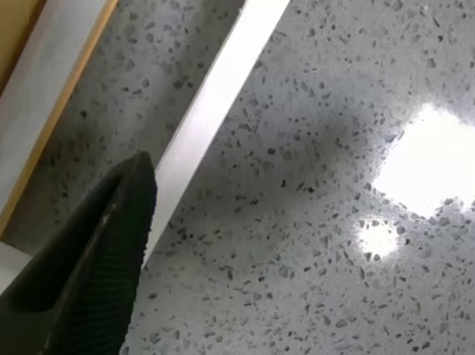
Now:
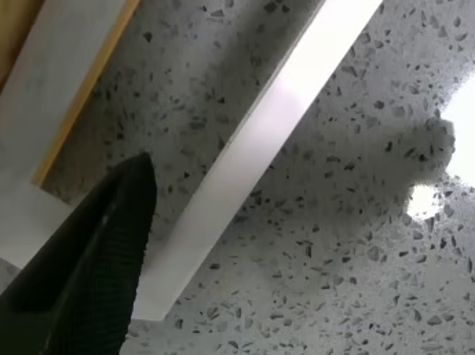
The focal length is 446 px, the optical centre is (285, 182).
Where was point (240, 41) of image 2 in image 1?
[157, 112]
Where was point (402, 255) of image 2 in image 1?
[306, 270]
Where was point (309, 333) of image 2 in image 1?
[238, 346]
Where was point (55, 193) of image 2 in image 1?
[12, 245]
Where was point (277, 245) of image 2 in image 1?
[203, 272]
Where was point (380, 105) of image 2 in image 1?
[272, 151]
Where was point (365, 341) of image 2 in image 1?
[287, 348]
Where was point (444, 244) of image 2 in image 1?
[338, 257]
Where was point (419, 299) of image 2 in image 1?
[325, 305]
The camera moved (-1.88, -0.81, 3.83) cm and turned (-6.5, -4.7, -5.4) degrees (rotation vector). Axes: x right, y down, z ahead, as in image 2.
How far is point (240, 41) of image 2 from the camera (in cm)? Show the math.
In image 1: (157, 112)
Lens distortion: small
With the camera's turn undone = (157, 112) rotated by (6.5, 4.7, 5.4) degrees = (203, 51)
Parallax in x = 203 − 240 = -37 px
Pixels from centre = 203 − 285 = -82 px
Depth = (focal length × move right − pixels from centre × move ahead) ÷ parallax = (446 × (-1.88) − (-82) × 3.83) ÷ (-37) = (-838.48 − (-314.06)) ÷ (-37) = -524.42 ÷ (-37) = 14.2 cm
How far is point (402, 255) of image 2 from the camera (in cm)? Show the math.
In image 1: (306, 270)
Lens distortion: small
With the camera's turn undone = (306, 270) rotated by (6.5, 4.7, 5.4) degrees = (336, 222)
Parallax in x = 336 − 402 = -66 px
Pixels from centre = 336 − 285 = 51 px
Depth = (focal length × move right − pixels from centre × move ahead) ÷ parallax = (446 × (-1.88) − 51 × 3.83) ÷ (-66) = (-838.48 − 195.33) ÷ (-66) = -1033.81 ÷ (-66) = 15.7 cm
